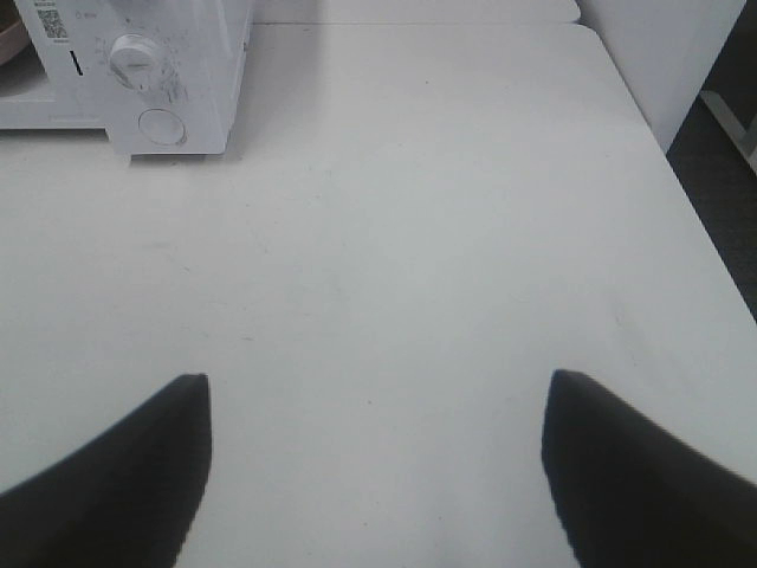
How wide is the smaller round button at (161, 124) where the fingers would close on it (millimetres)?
about 36 mm
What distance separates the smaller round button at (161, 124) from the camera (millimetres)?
about 481 mm
